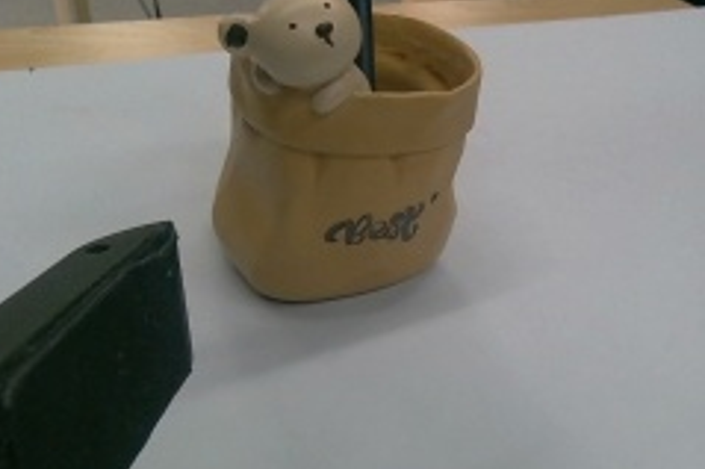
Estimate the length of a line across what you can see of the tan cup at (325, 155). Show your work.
Real size ≈ 6.9 cm
Endpoints: (231, 143), (453, 172)
Size in pixels = √((453 − 231)² + (172 − 143)²) = 224 px
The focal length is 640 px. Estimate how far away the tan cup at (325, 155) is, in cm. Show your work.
Distance from the camera = focal length × real size / size in pixels = 640 × 6.9 / 224 = 19.7 cm
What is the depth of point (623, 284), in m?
0.249
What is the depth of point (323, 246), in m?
0.195
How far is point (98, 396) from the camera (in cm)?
7.1
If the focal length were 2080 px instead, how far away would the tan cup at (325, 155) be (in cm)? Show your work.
Distance from the camera = focal length × real size / size in pixels = 2080 × 6.9 / 224 = 64.1 cm
